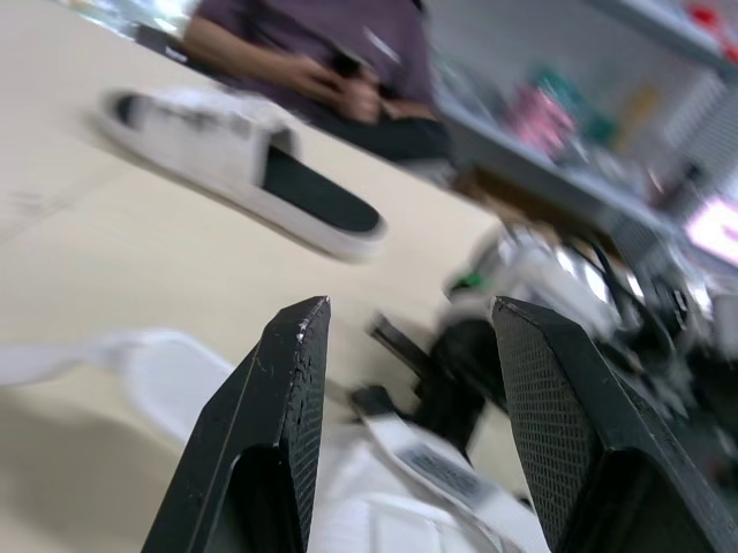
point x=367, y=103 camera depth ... 0.970 metres
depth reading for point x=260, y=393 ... 0.067 metres
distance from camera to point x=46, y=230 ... 0.277 metres
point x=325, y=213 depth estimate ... 0.395 metres
